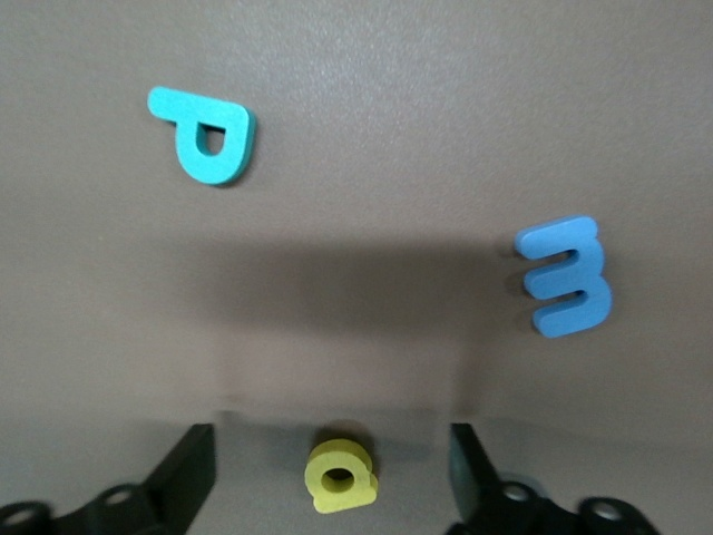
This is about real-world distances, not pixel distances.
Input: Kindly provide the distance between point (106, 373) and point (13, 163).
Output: 7.8 cm.
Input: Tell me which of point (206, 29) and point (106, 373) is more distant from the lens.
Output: Point (106, 373).
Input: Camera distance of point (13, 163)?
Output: 14.1 cm.
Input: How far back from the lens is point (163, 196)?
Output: 14.2 cm.
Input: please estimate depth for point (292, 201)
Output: 14.0 cm.
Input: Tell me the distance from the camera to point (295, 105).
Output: 13.4 cm.
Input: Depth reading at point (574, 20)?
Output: 12.5 cm.
